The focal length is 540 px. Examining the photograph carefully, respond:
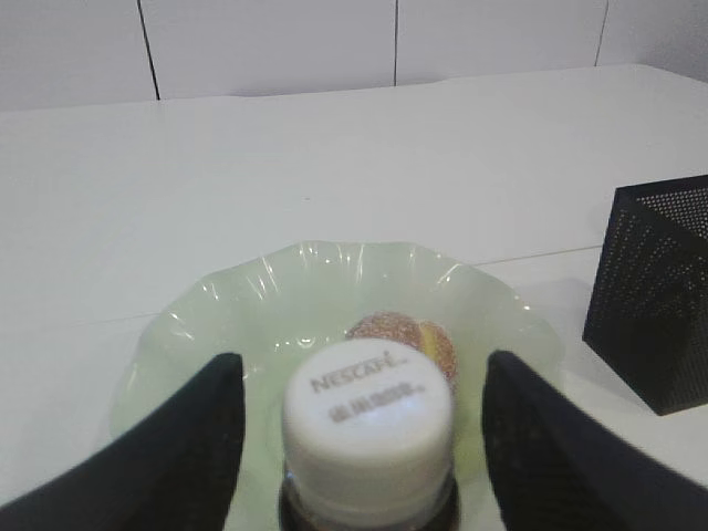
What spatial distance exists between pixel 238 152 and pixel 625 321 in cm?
50.3

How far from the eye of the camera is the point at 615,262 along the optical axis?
0.315 metres

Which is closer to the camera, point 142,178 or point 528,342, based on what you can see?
point 528,342

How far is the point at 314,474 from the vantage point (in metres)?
0.091

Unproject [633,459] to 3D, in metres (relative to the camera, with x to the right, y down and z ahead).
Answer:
(0.039, 0.030, 0.077)

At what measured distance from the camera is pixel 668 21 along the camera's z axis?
1.027 meters

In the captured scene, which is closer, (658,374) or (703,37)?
(658,374)

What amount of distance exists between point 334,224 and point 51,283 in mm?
239

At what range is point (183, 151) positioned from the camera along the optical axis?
69.2 cm

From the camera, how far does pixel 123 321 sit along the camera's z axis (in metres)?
0.388

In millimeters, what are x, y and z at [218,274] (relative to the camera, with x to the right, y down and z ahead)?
(-84, 17, 335)

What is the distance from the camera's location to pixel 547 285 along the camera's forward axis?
41.7 cm

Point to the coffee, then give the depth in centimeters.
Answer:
(367, 433), 9.0 centimeters

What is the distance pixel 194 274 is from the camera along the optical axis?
1.442ft

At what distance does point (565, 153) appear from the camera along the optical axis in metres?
0.656

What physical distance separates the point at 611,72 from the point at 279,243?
0.781 meters

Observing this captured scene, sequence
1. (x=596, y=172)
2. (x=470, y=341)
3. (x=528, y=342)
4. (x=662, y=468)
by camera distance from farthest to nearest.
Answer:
(x=596, y=172)
(x=470, y=341)
(x=528, y=342)
(x=662, y=468)

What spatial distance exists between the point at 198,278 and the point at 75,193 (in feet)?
0.799
